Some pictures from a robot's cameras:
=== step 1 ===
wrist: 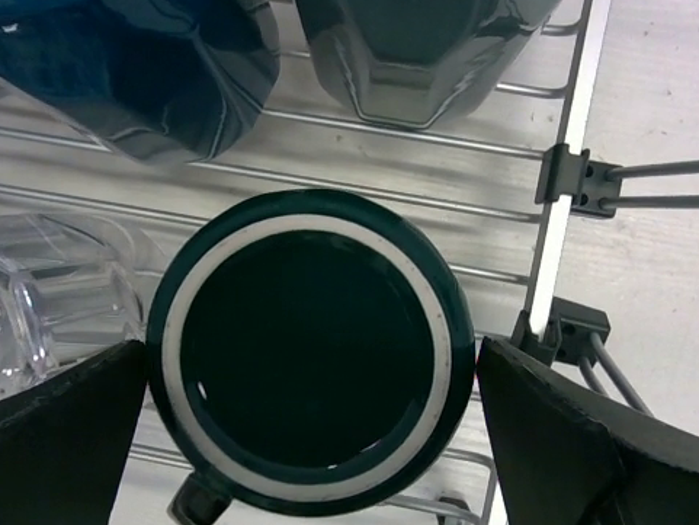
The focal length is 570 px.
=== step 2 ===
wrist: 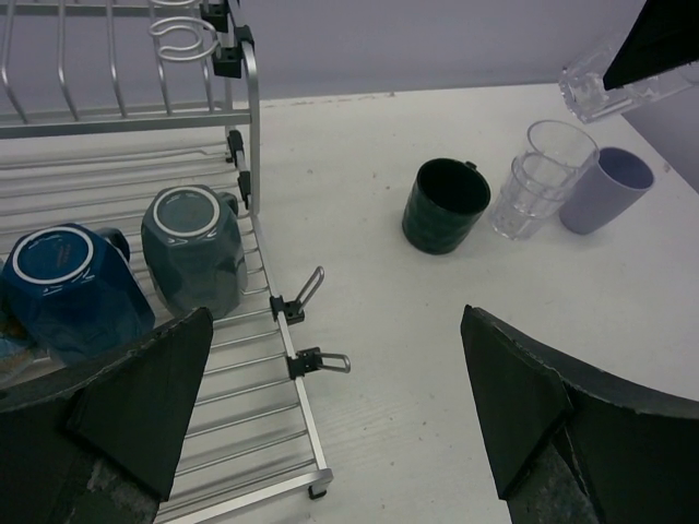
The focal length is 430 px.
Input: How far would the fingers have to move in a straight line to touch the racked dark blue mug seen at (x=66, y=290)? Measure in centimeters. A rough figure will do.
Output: 21
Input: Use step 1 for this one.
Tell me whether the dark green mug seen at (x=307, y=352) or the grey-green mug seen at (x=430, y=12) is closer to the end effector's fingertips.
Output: dark green mug
